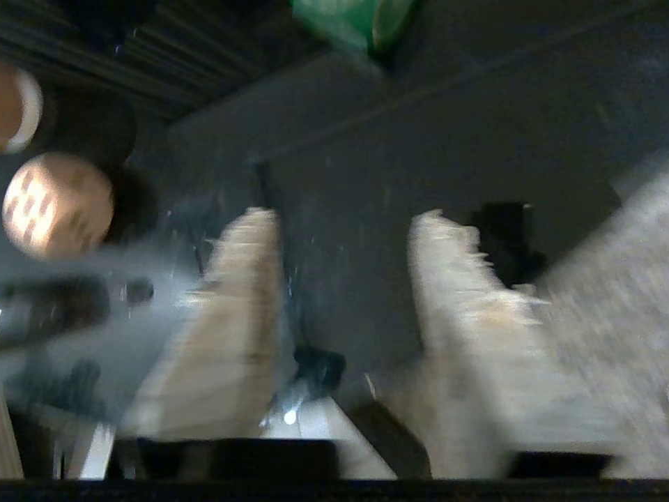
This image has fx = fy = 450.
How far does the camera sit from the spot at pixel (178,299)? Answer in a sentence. It's about 290 millimetres away.
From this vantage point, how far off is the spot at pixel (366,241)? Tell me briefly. Around 245 millimetres.
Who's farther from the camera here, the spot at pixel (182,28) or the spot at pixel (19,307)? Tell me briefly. Farther: the spot at pixel (19,307)
